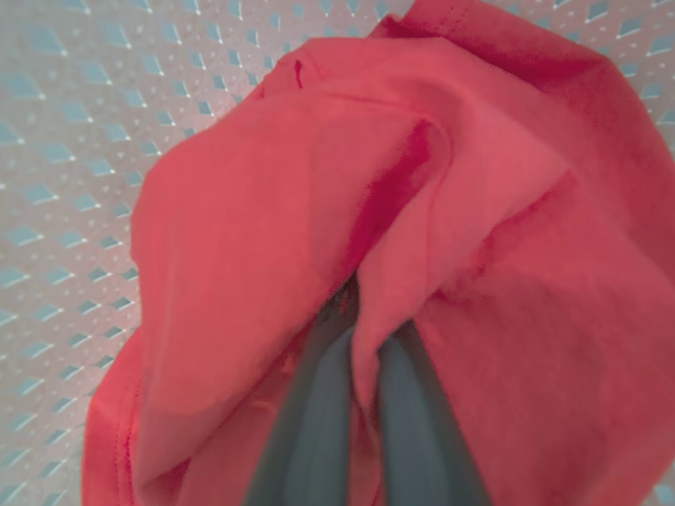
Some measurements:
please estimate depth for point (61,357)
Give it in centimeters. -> Approx. 13.8 centimeters
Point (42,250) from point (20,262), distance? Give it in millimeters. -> Approx. 7 millimeters
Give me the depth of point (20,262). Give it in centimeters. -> Approx. 11.4 centimeters
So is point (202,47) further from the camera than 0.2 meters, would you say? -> No
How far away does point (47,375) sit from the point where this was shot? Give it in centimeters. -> Approx. 13.5 centimeters
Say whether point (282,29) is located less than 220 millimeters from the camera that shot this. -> Yes
